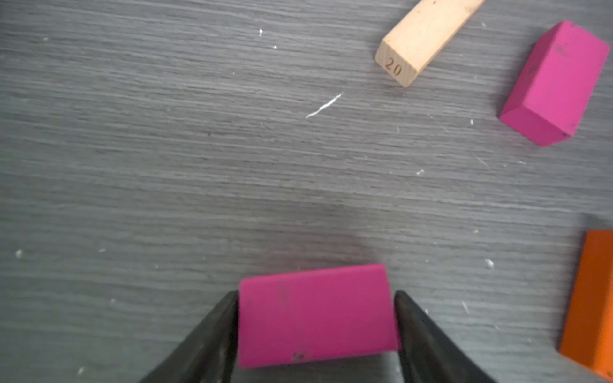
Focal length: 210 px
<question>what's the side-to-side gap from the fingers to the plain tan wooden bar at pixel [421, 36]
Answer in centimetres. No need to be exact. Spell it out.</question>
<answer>Right five centimetres.</answer>
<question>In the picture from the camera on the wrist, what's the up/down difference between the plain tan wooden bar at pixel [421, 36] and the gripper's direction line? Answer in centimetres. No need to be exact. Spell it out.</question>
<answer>Up ten centimetres.</answer>
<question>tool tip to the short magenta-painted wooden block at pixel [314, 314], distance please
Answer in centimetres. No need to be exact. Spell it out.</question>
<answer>Two centimetres.</answer>
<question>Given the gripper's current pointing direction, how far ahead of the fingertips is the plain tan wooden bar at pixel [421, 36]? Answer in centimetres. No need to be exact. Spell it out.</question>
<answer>Six centimetres.</answer>
